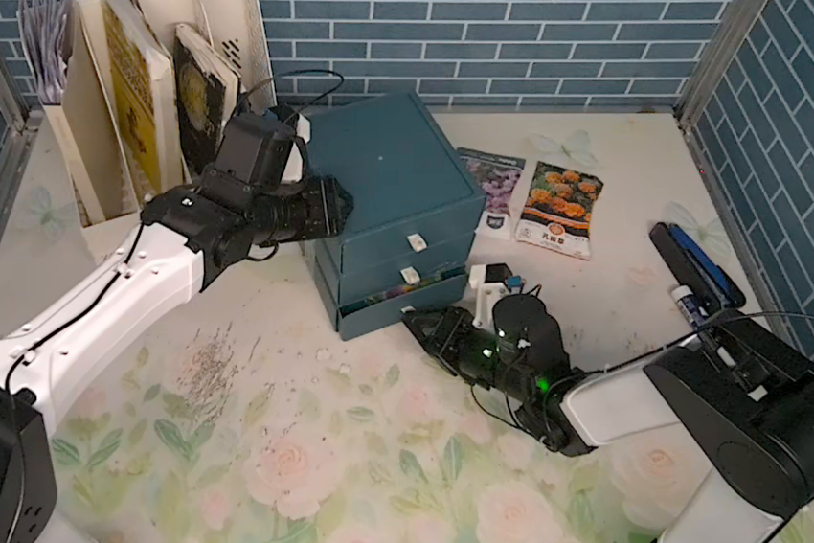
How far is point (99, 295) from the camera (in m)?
0.513
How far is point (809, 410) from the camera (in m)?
0.493
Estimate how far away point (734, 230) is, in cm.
115.0
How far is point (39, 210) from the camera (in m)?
1.107
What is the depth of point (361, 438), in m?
0.878
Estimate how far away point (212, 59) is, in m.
1.006
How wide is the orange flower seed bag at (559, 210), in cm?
11.4
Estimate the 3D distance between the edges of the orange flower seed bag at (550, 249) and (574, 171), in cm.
15.4
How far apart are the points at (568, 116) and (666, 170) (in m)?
0.185
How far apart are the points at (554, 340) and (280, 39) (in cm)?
65.5
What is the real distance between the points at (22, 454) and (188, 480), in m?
0.466
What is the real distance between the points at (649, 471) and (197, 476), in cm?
54.8
